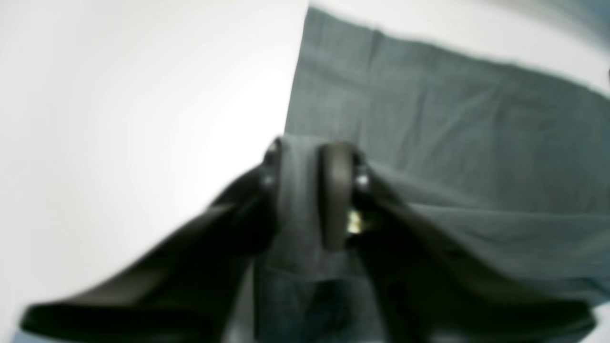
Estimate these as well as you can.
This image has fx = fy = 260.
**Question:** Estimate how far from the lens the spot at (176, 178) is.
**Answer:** Maybe 0.186 m.

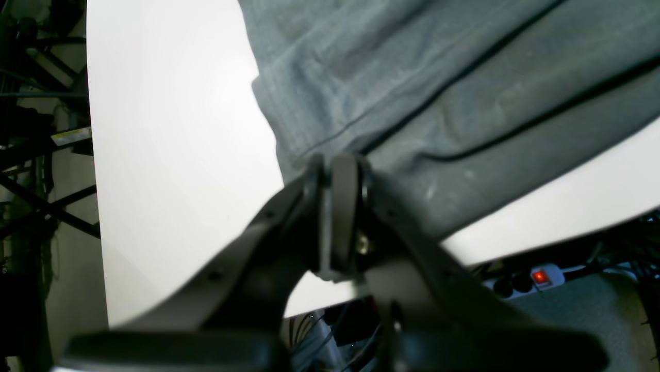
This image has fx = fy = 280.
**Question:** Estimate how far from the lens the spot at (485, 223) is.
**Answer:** Maybe 0.114 m.

